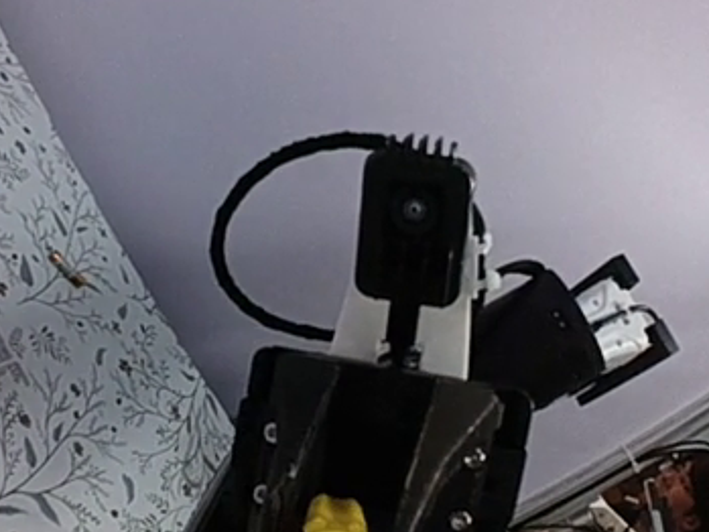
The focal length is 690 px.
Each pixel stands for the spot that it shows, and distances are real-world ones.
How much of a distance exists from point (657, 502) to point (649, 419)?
106 millimetres

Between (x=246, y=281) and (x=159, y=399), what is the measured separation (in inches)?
7.67

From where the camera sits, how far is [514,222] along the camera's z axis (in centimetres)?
78.1

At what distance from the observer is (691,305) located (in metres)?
0.782

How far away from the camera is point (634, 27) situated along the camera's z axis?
74.2 centimetres

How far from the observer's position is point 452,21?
75.5cm

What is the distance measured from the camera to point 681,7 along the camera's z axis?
0.734 meters

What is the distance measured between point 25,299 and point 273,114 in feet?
1.212

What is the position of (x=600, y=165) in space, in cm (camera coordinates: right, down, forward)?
(28.6, -11.5, 76.7)

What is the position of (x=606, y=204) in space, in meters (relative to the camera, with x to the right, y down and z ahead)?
(0.294, -0.070, 0.772)

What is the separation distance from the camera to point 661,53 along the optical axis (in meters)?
0.744

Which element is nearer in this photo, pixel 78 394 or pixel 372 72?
pixel 78 394

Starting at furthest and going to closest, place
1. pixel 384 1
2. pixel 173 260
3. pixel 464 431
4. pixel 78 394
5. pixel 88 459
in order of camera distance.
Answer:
pixel 173 260
pixel 384 1
pixel 78 394
pixel 88 459
pixel 464 431

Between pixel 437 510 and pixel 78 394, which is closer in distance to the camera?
pixel 437 510

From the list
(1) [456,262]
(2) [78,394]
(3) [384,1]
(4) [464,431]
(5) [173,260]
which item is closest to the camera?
(4) [464,431]

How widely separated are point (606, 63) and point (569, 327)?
21.83 inches

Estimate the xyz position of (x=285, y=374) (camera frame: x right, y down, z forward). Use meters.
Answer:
(-0.023, 0.036, 0.227)

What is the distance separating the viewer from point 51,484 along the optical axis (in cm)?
43.6

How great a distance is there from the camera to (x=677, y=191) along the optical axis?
2.510 ft

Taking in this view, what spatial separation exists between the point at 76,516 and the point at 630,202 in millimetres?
664

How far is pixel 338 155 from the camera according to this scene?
2.547 ft

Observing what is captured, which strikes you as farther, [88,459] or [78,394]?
[78,394]

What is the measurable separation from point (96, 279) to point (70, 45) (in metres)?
0.325
